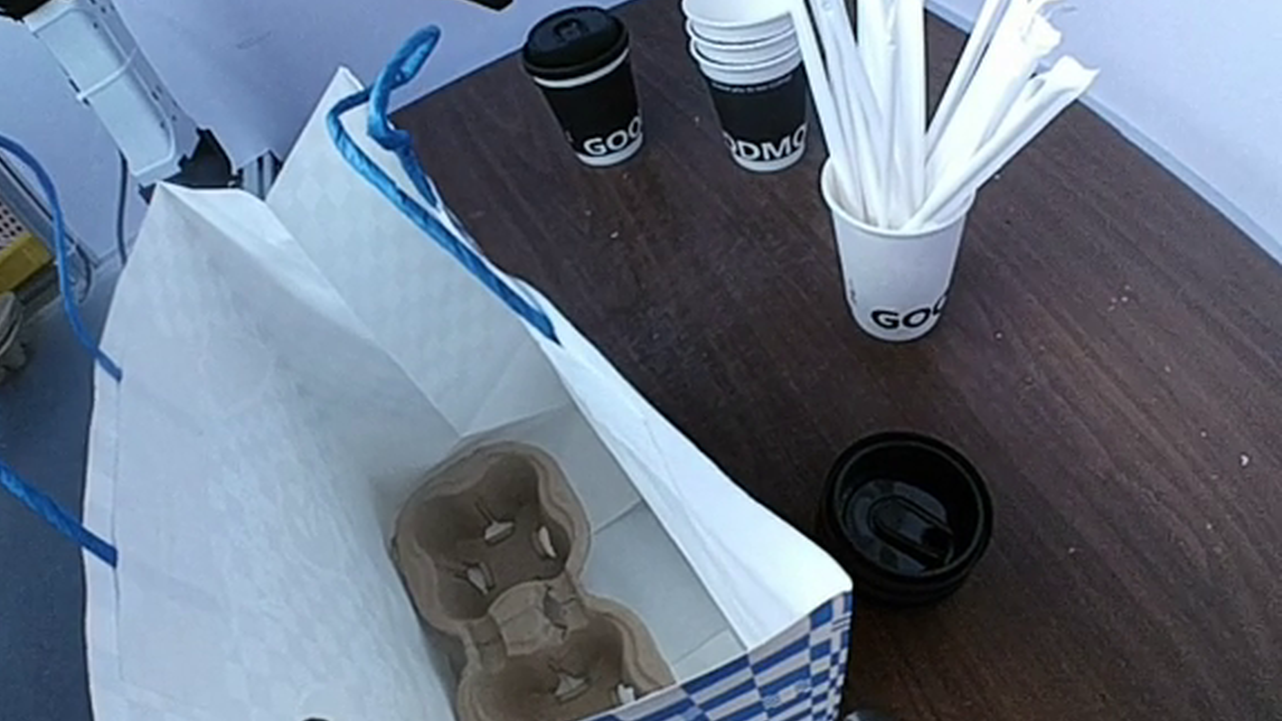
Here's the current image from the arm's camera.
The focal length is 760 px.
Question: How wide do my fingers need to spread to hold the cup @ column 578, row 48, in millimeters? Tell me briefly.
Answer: Edge to edge, the cup @ column 578, row 48 spans 72 mm.

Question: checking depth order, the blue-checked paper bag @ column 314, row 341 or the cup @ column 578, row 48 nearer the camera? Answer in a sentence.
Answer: In the comparison between the blue-checked paper bag @ column 314, row 341 and the cup @ column 578, row 48, the closer to the camera is the blue-checked paper bag.

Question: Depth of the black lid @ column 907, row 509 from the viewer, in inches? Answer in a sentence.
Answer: In camera coordinates, the black lid @ column 907, row 509 has a depth of 14.2 in.

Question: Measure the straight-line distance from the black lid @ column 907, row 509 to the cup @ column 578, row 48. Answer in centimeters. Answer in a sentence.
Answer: The Euclidean distance from the black lid @ column 907, row 509 to the cup @ column 578, row 48 measures 40.8 cm.

